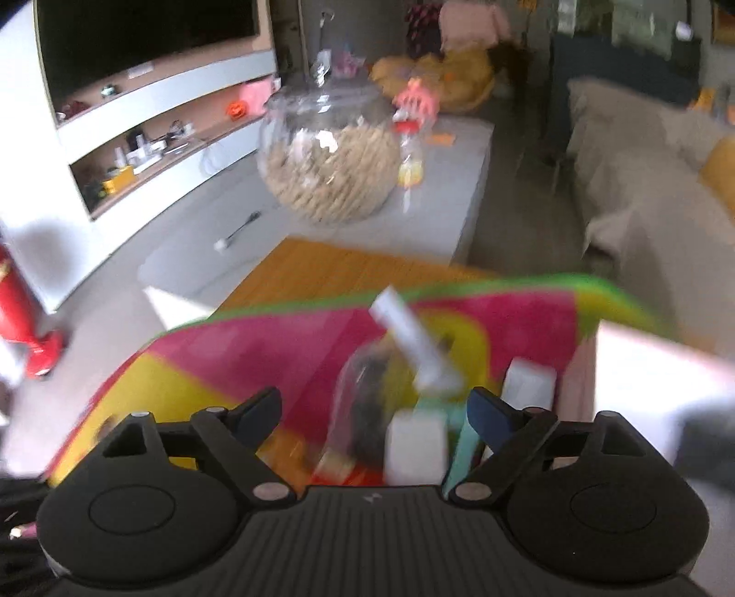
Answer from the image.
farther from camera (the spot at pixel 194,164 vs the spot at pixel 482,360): the spot at pixel 194,164
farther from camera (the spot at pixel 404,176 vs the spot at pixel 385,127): the spot at pixel 404,176
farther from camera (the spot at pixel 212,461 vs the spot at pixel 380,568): the spot at pixel 212,461
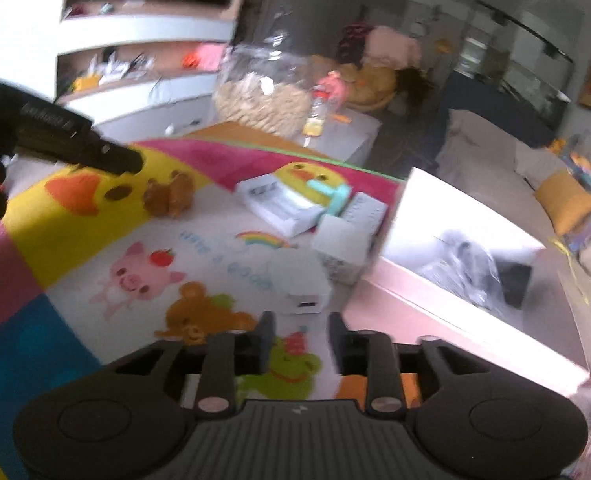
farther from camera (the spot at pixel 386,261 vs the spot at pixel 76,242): the spot at pixel 76,242
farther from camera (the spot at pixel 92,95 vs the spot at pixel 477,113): the spot at pixel 477,113
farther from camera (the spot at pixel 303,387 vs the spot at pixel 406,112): the spot at pixel 406,112
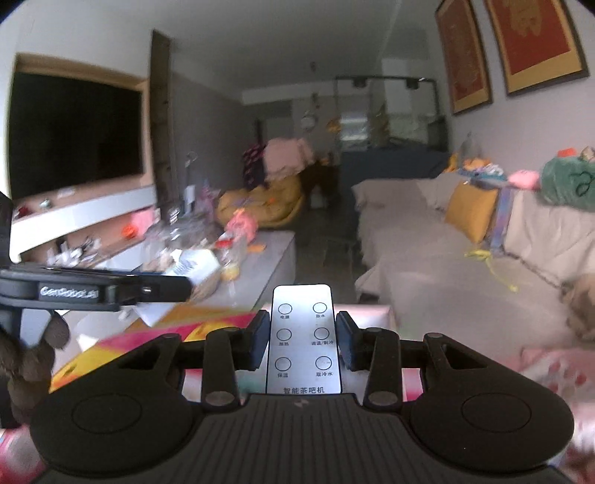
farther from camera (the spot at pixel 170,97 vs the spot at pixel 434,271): the spot at pixel 170,97
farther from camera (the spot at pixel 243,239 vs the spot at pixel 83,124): the spot at pixel 83,124
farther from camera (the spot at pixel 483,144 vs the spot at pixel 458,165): the spot at pixel 458,165
